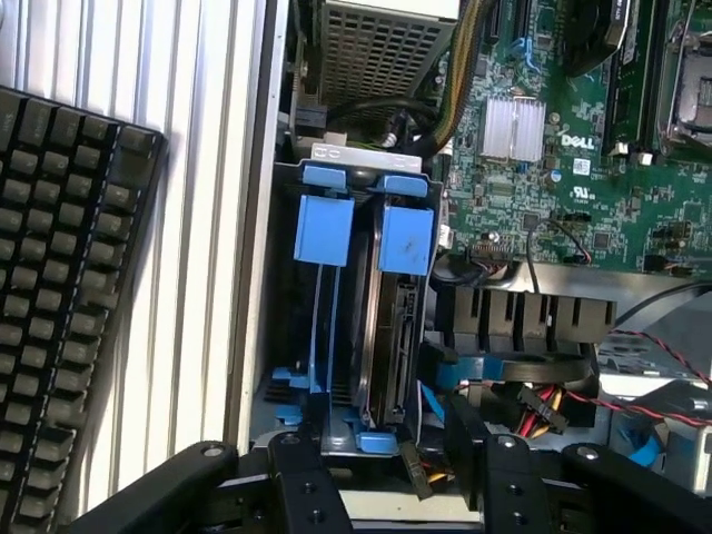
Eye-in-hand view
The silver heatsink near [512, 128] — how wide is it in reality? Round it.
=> 2 in
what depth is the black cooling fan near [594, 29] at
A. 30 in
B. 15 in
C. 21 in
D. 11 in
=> D
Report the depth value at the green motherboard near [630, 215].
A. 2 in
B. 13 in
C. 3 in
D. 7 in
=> B
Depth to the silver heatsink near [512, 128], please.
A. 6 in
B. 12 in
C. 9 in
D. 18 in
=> B
